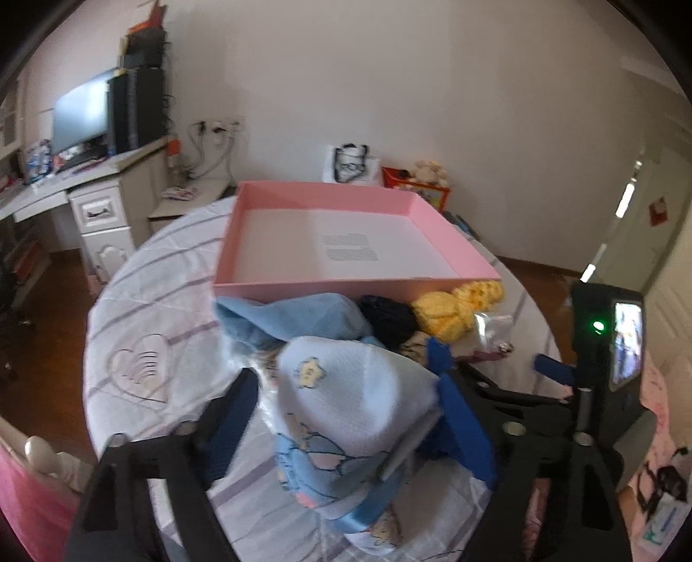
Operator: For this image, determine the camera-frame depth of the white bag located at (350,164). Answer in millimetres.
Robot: 1219 millimetres
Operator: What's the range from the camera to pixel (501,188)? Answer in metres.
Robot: 1.456 metres
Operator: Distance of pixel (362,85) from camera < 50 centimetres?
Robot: no
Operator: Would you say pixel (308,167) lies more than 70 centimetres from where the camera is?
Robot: yes
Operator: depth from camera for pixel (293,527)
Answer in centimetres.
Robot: 11.7 centimetres
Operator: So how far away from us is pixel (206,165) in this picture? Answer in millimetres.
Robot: 1167 millimetres
